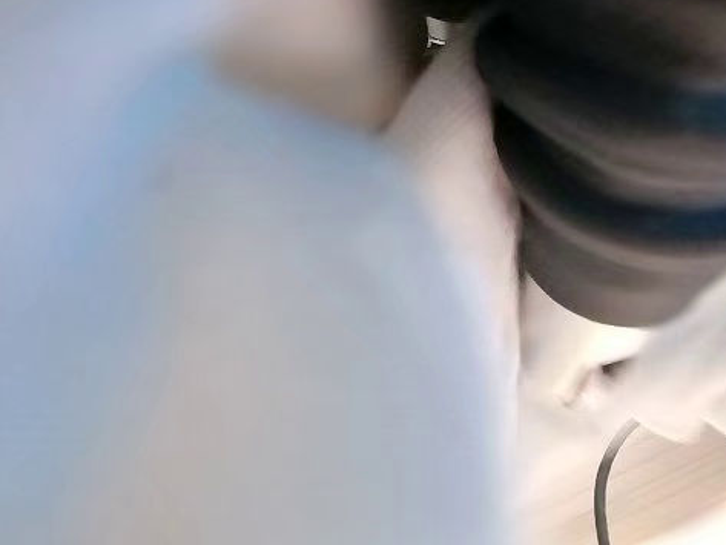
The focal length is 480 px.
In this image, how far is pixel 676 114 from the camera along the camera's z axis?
79mm

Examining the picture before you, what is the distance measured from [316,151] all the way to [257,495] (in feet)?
0.226

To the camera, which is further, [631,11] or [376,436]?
[376,436]

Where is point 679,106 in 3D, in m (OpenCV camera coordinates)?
(0.054, -0.028, 0.078)

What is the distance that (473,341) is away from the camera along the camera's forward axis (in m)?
0.091

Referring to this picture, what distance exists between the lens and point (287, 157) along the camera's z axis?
81 millimetres

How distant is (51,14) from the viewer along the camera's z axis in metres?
0.082

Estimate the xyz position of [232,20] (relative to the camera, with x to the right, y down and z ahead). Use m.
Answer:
(-0.021, -0.041, 0.080)

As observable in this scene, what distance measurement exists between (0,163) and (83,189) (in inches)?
0.80

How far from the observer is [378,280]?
88 mm

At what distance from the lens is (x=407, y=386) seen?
87 mm

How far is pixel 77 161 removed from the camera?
0.081 m

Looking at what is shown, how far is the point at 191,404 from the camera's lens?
0.094 metres

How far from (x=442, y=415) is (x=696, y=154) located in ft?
0.217

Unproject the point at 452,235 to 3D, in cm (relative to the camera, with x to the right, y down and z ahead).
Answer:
(1.7, -0.7, 8.9)

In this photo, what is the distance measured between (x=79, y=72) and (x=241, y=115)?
0.093ft

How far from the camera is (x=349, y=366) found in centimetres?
9.8

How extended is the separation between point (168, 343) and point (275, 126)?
0.151ft

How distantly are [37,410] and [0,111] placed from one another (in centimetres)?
5.5
